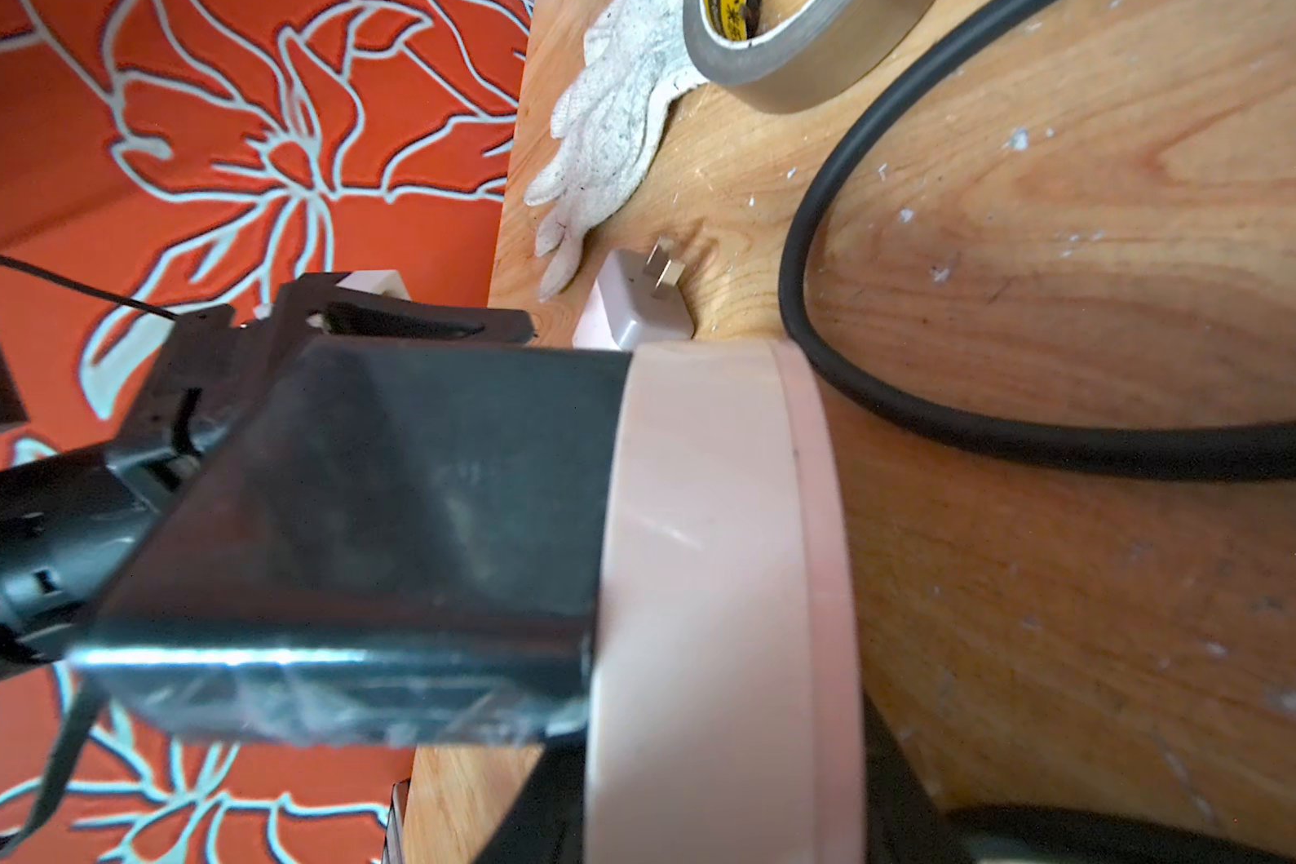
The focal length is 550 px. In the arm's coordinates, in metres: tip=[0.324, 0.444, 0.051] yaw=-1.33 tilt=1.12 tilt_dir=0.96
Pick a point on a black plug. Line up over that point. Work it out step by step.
Black plug: pixel (360, 529)
Spot straight below the gripper: (722, 675)
Offset right in the image: about -0.008 m
Offset up in the image: about 0.023 m
Image right, in the arm's axes = (cos(yaw), sin(yaw)) = (cos(-1.33), sin(-1.33)) = (0.238, -0.971)
Image up, in the arm's axes = (-sin(yaw), cos(yaw)) = (0.971, 0.238)
Move = offset right * image right + offset up * image up = -0.008 * (0.238, -0.971) + 0.023 * (0.971, 0.238) = (0.020, 0.013) m
Target = tip + move = (0.324, 0.444) + (0.020, 0.013) = (0.344, 0.457) m
Length of the move = sqrt(0.020^2 + 0.013^2) = 0.024 m
Lined up before the move (within 0.02 m)? 0.024 >= 0.02, so no
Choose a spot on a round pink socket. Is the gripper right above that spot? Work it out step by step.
Round pink socket: pixel (714, 520)
Spot straight below the gripper: (722, 675)
Offset right in the image: about 0.022 m
Offset up in the image: about 0.023 m
Image right, in the arm's axes = (cos(yaw), sin(yaw)) = (cos(-1.33), sin(-1.33)) = (0.238, -0.971)
Image up, in the arm's axes = (-sin(yaw), cos(yaw)) = (0.971, 0.238)
Move = offset right * image right + offset up * image up = 0.022 * (0.238, -0.971) + 0.023 * (0.971, 0.238) = (0.028, -0.016) m
Target = tip + move = (0.324, 0.444) + (0.028, -0.016) = (0.352, 0.428) m
Length of the move = sqrt(0.028^2 + (-0.016)^2) = 0.032 m
Lined up (within 0.02 m)? 0.032 >= 0.02, so no
